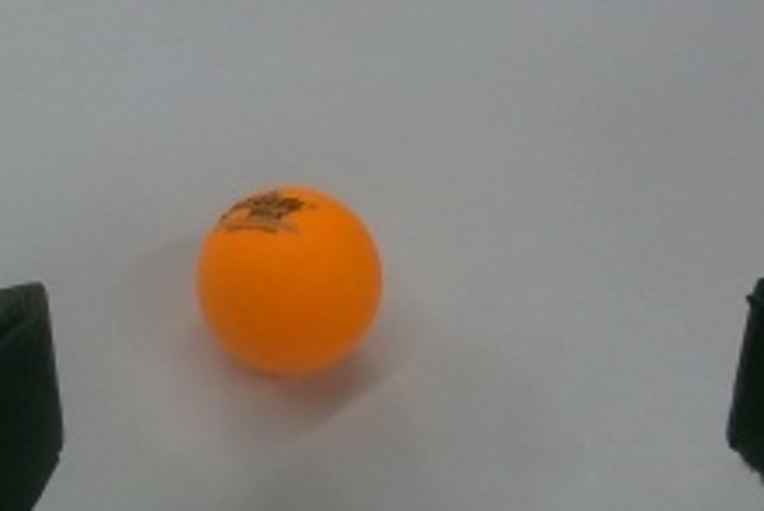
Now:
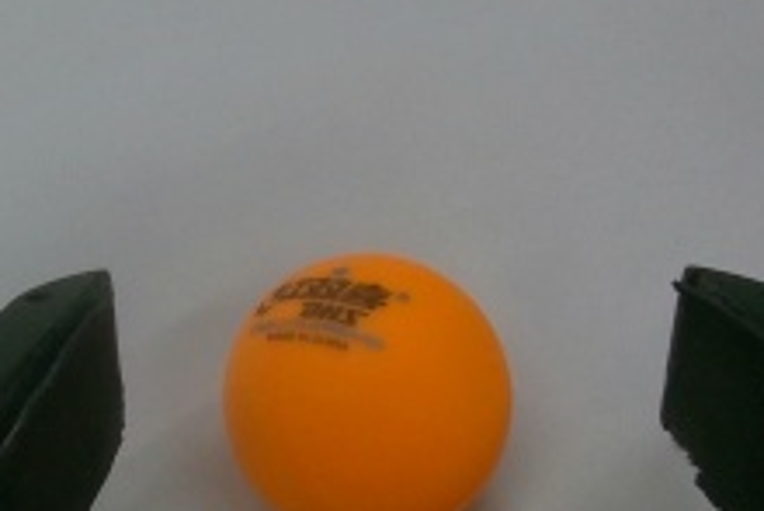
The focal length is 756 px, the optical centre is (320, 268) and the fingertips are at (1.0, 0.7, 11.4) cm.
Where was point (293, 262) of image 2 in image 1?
[247, 193]
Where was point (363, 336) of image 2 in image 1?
[286, 225]
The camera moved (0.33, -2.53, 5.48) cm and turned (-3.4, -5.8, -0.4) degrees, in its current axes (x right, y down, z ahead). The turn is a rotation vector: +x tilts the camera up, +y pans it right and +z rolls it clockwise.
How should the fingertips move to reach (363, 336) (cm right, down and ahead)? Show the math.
In image 1: (286, 225)
Lens distortion: small
Without the rotation = (286, 225) rotated by (3.4, 5.8, 0.4) degrees = (363, 180)
Parallax in y = 180 − 336 = -156 px
Pixels from centre = 180 − 268 = -88 px
Depth = (focal length × move down − pixels from centre × move ahead) ÷ parallax = (756 × (-2.53) − (-88) × 5.48) ÷ (-156) = (-1912.68 − (-482.24)) ÷ (-156) = -1430.44 ÷ (-156) = 9.2 cm
Right of the camera = (x − centre x) × depth ÷ focal length = (363 − 320) × 9.2 ÷ 756 = 0.5 cm
Down from the camera = (y − centre y) × depth ÷ focal length = (336 − 268) × 9.2 ÷ 756 = 0.8 cm
Offset = (right, down, depth) − fingertips = (0.5, 0.8, 9.2) − (1.0, 0.7, 11.4) = (-0.5, 0.1, -2.2) cm
Between the fingers? yes
